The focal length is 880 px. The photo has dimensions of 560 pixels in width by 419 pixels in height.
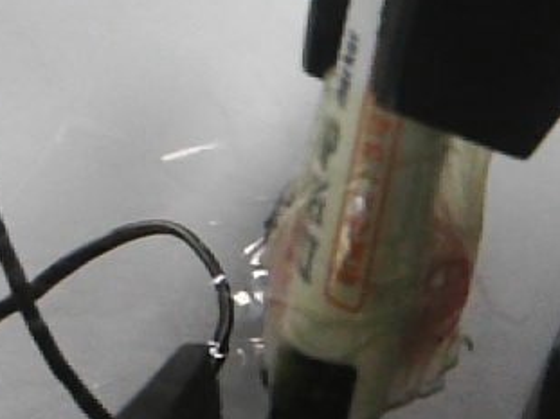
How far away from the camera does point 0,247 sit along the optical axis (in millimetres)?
183

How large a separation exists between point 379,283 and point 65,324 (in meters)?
0.09

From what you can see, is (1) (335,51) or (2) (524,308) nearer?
(1) (335,51)

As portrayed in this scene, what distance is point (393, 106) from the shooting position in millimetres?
99

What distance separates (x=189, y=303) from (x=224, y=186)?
3.1 centimetres

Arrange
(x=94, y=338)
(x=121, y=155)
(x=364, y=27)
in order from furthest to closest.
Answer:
(x=121, y=155) → (x=94, y=338) → (x=364, y=27)

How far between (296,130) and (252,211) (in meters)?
0.03

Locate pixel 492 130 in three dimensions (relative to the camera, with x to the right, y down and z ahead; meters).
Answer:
(0.024, -0.009, 0.100)

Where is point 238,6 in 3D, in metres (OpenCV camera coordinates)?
(-0.011, -0.055, 0.241)

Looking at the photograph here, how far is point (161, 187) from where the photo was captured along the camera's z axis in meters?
0.20

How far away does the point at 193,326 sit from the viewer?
19.4 centimetres

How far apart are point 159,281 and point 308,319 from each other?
8.8 cm

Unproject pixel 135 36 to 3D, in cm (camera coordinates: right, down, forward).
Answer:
(-3.5, -4.2, 22.0)

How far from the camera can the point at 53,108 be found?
201 millimetres

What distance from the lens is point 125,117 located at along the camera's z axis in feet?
0.69

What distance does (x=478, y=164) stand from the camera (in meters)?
0.13

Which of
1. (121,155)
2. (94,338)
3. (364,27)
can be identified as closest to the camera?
(364,27)

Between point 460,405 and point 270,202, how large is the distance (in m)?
0.07

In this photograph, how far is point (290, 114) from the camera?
233 millimetres

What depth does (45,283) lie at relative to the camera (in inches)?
7.24

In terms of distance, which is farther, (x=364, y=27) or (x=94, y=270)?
(x=94, y=270)
